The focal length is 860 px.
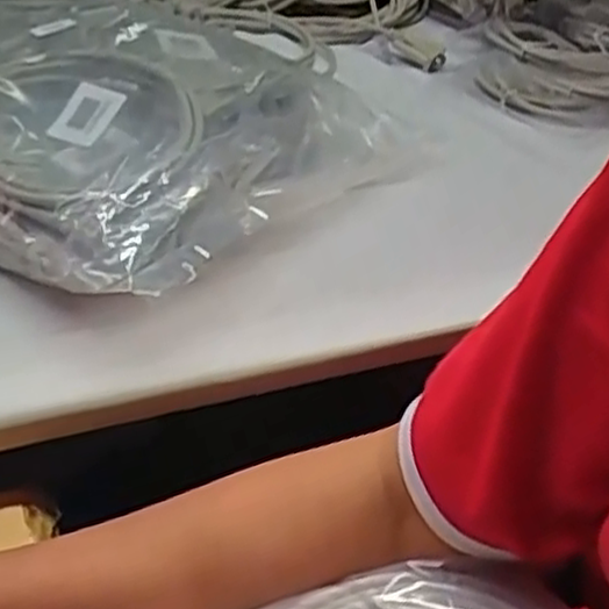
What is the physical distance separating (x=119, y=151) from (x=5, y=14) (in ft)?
0.596

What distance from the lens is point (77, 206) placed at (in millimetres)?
404

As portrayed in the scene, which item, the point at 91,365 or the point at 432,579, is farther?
the point at 91,365

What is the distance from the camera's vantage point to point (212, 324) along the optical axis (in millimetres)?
422

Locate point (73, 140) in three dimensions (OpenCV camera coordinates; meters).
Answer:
(-0.125, -0.089, 0.462)

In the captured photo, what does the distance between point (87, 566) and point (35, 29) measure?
0.348m

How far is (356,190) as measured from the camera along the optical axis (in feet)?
1.770

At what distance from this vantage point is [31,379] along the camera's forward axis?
38.8 cm

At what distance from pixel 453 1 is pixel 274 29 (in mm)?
173

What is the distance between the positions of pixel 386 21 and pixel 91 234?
48.7 cm

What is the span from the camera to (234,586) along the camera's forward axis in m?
0.301

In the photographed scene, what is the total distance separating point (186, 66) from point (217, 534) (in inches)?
12.79

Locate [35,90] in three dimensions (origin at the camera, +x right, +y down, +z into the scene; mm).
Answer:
(-153, -122, 483)

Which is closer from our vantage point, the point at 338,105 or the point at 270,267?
the point at 270,267

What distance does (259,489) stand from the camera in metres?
0.325

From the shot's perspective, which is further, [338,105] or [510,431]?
[338,105]

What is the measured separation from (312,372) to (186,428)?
0.068 m

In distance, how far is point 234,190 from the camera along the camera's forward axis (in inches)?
17.65

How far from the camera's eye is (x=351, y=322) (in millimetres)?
470

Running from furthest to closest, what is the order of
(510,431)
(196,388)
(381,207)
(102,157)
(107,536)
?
(381,207), (102,157), (196,388), (107,536), (510,431)

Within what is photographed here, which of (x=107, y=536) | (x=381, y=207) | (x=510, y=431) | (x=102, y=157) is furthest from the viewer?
(x=381, y=207)

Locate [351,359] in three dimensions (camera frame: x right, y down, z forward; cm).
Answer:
(2.3, 2.7, 42.1)

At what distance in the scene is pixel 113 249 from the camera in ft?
1.290
